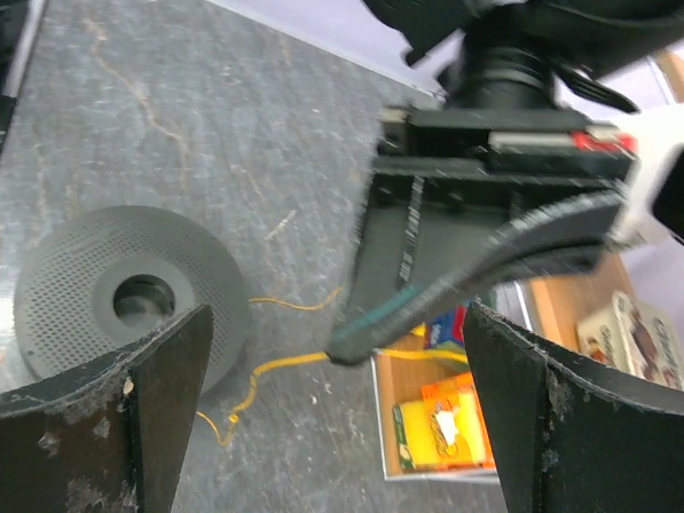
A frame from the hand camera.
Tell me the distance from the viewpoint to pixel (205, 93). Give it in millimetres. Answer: 628 mm
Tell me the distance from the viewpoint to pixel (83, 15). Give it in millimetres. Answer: 578 mm
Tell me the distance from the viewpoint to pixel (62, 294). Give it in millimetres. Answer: 378 mm
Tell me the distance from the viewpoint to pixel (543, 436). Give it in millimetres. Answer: 93 mm
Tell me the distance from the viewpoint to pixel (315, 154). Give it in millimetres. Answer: 688 mm
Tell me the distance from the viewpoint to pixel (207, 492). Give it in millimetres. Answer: 432 mm
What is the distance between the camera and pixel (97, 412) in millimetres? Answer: 80 mm
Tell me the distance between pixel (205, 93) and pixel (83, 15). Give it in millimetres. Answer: 174 mm
